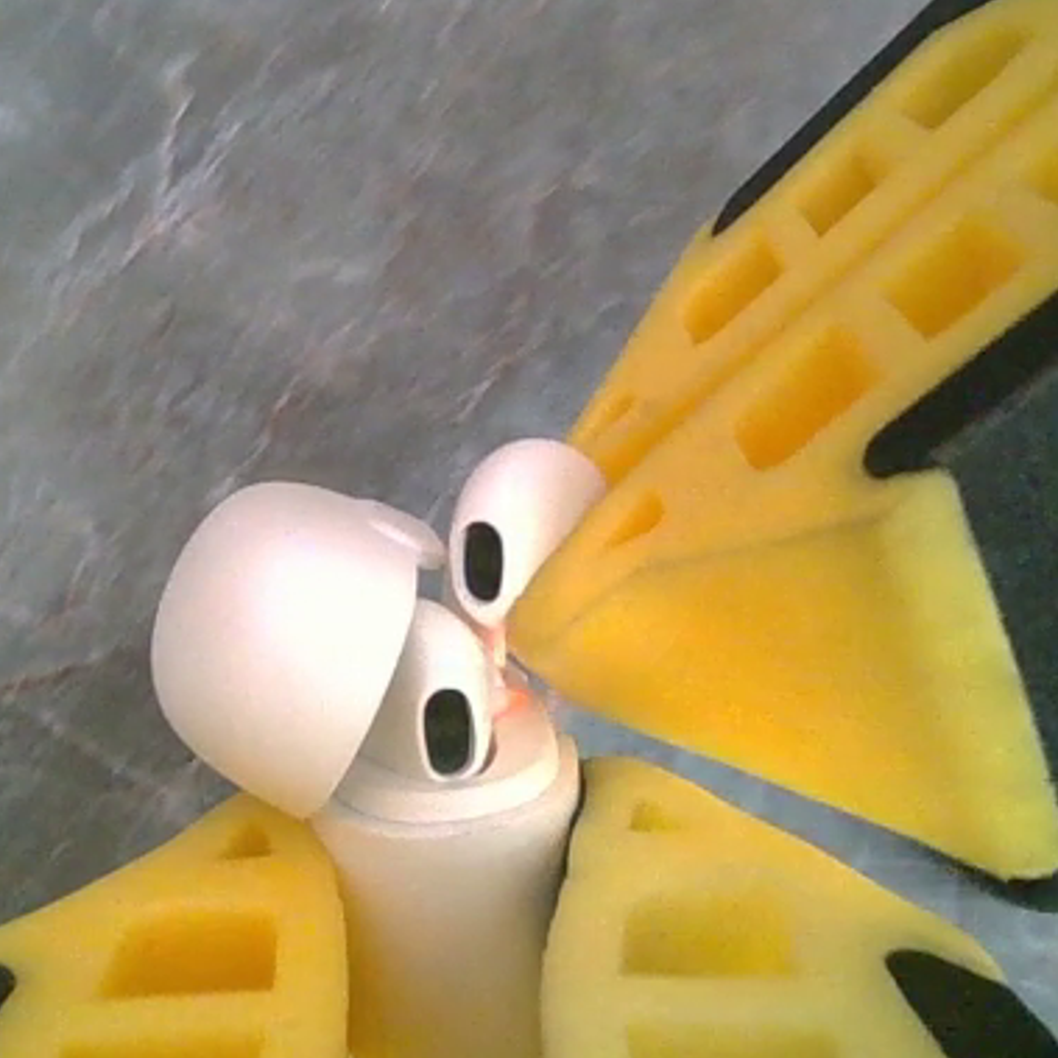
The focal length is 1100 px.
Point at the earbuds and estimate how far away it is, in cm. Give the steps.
Location: (517, 534)
Opposite edges: (455, 598), (564, 445)
Size in the image = sqrt((564 - 455)**2 + (598 - 445)**2) = 188 px
Physical size ~ 1.5 cm
Depth = focal length * physical size / size in the image = 1100 * 1.5 / 188 = 8.8 cm
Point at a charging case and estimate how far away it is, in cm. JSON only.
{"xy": [408, 897], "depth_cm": 7.6}
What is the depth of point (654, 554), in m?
0.076
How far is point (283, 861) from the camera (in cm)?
7.6
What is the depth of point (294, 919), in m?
0.069
